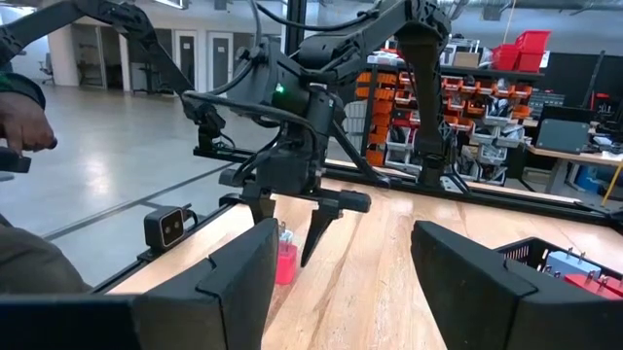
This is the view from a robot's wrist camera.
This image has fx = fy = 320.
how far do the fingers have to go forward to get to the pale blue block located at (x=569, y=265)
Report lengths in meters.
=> 0.22 meters
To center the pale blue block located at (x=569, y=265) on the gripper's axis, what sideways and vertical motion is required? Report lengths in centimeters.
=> 30 centimeters to the right; 18 centimeters down
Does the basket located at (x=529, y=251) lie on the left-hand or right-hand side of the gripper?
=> right
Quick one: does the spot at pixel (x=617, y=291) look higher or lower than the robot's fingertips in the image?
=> lower
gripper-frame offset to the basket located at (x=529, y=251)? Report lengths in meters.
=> 0.29 meters to the right; 0.20 meters down; 0.28 meters forward
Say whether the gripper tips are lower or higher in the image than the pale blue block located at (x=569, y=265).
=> higher
